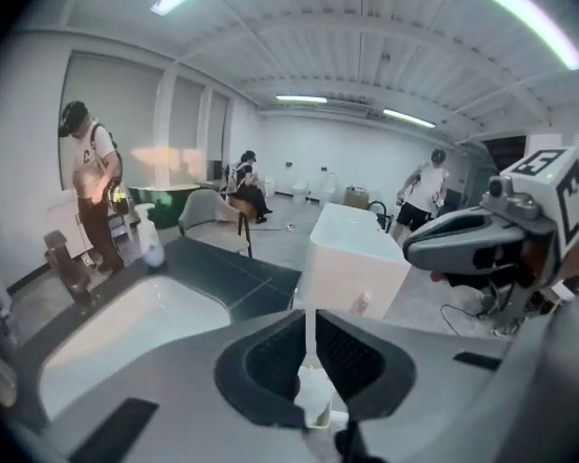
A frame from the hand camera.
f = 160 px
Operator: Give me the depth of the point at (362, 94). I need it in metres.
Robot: 2.304 metres.
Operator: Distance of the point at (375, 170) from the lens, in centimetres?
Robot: 391.9 centimetres.
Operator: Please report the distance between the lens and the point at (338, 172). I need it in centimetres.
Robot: 430.2 centimetres.
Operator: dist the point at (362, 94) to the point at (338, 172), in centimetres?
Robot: 221.4 centimetres.
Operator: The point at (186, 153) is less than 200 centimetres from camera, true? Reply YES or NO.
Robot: NO.
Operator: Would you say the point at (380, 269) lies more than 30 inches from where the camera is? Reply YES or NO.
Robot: YES.
